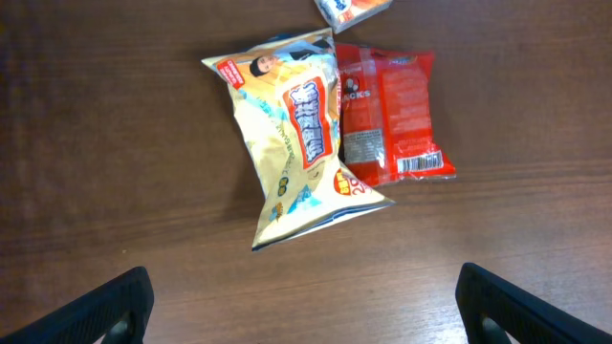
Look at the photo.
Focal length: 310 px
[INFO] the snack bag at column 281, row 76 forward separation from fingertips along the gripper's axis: 224 millimetres.
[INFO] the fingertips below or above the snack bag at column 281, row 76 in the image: Below.
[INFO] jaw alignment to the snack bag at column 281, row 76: Left: 23 millimetres, up: 26 millimetres.
